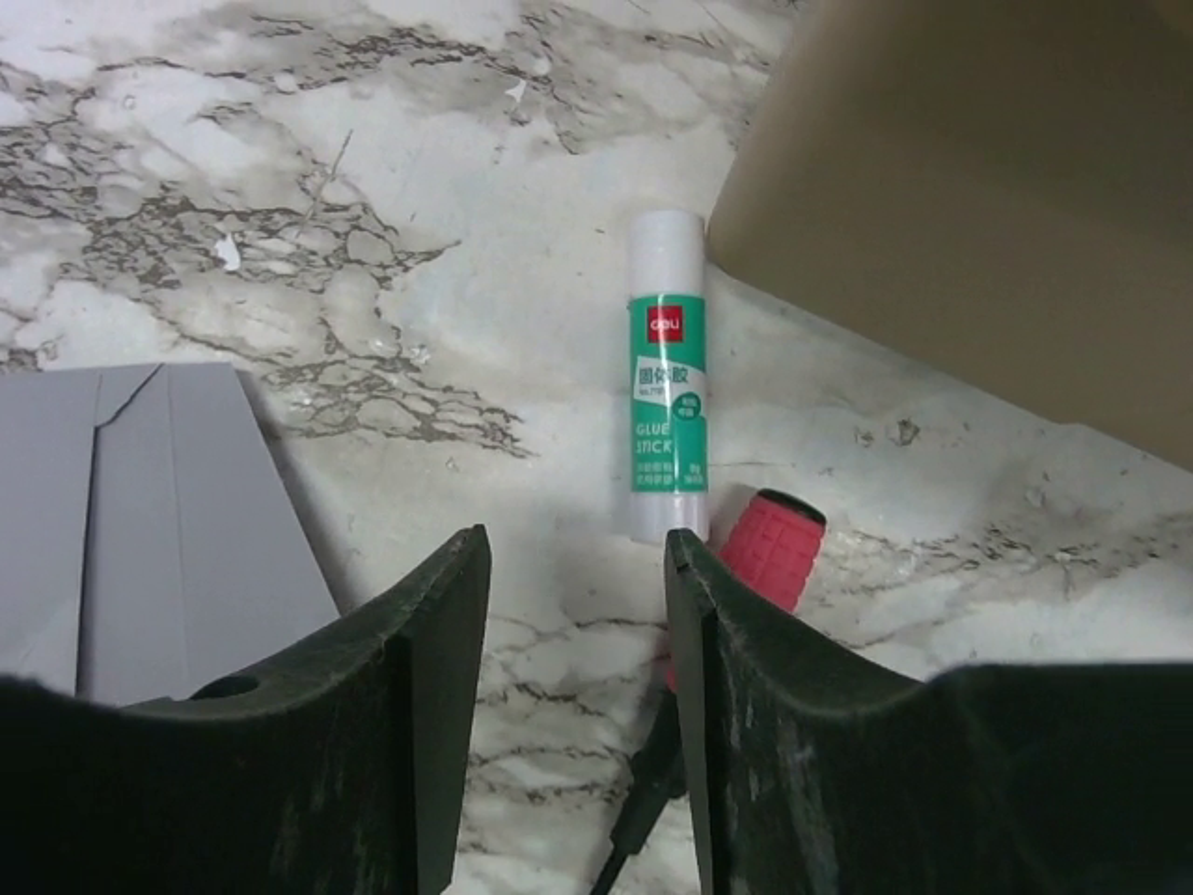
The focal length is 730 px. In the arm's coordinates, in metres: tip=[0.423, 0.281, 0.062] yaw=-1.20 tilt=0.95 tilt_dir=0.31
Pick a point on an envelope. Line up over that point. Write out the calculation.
Envelope: at (159, 569)
Spot straight below the gripper: (567, 539)
Error right in the picture ≈ -0.103 m
Error up in the picture ≈ -0.006 m
Picture right, in the arm's axes = (cos(yaw), sin(yaw)) = (cos(-1.20), sin(-1.20)) = (0.362, -0.932)
Picture up, in the arm's axes = (-sin(yaw), cos(yaw)) = (0.932, 0.362)
Move = error right × picture right + error up × picture up = -0.103 × (0.362, -0.932) + (-0.006) × (0.932, 0.362) = (-0.043, 0.094) m
Goal = tip + move = (0.423, 0.281) + (-0.043, 0.094) = (0.380, 0.375) m
Length of the move = √((-0.043)² + 0.094²) = 0.103 m
Lined up before moving (within 0.02 m)? 0.103 ≥ 0.02, so no
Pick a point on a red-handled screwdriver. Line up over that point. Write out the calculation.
Red-handled screwdriver: at (772, 545)
Spot straight below the gripper: (567, 539)
Error right in the picture ≈ 0.048 m
Error up in the picture ≈ -0.001 m
Picture right, in the arm's axes = (cos(yaw), sin(yaw)) = (cos(-1.20), sin(-1.20)) = (0.362, -0.932)
Picture up, in the arm's axes = (-sin(yaw), cos(yaw)) = (0.932, 0.362)
Move = error right × picture right + error up × picture up = 0.048 × (0.362, -0.932) + (-0.001) × (0.932, 0.362) = (0.016, -0.045) m
Goal = tip + move = (0.423, 0.281) + (0.016, -0.045) = (0.439, 0.236) m
Length of the move = √(0.016² + (-0.045)²) = 0.048 m
Lined up before moving (within 0.02 m)? 0.048 ≥ 0.02, so no
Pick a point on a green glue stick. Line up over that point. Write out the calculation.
Green glue stick: at (668, 371)
Spot straight below the gripper: (567, 539)
Error right in the picture ≈ 0.024 m
Error up in the picture ≈ 0.040 m
Picture right, in the arm's axes = (cos(yaw), sin(yaw)) = (cos(-1.20), sin(-1.20)) = (0.362, -0.932)
Picture up, in the arm's axes = (-sin(yaw), cos(yaw)) = (0.932, 0.362)
Move = error right × picture right + error up × picture up = 0.024 × (0.362, -0.932) + 0.040 × (0.932, 0.362) = (0.046, -0.008) m
Goal = tip + move = (0.423, 0.281) + (0.046, -0.008) = (0.469, 0.273) m
Length of the move = √(0.046² + (-0.008)²) = 0.047 m
Lined up before moving (within 0.02 m)? 0.047 ≥ 0.02, so no
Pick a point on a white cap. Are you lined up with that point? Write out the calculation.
White cap: at (664, 237)
Spot straight below the gripper: (567, 539)
Error right in the picture ≈ 0.024 m
Error up in the picture ≈ 0.075 m
Picture right, in the arm's axes = (cos(yaw), sin(yaw)) = (cos(-1.20), sin(-1.20)) = (0.362, -0.932)
Picture up, in the arm's axes = (-sin(yaw), cos(yaw)) = (0.932, 0.362)
Move = error right × picture right + error up × picture up = 0.024 × (0.362, -0.932) + 0.075 × (0.932, 0.362) = (0.079, 0.005) m
Goal = tip + move = (0.423, 0.281) + (0.079, 0.005) = (0.502, 0.286) m
Length of the move = √(0.079² + 0.005²) = 0.079 m
Lined up (within 0.02 m)? 0.079 ≥ 0.02, so no
